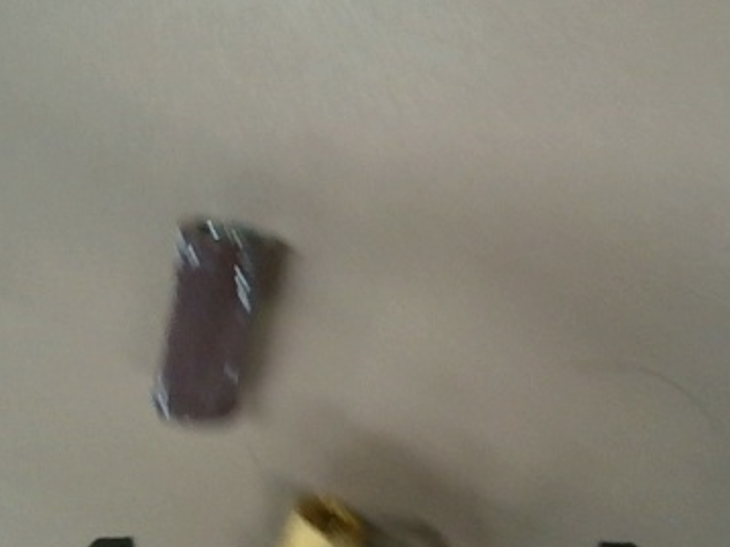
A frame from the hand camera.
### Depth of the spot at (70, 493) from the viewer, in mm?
289

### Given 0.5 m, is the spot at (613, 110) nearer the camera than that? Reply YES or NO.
YES

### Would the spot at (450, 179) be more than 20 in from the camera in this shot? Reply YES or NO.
NO

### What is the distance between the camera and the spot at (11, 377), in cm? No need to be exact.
28

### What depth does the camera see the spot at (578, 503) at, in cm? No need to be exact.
26

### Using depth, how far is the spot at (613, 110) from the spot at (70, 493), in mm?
229

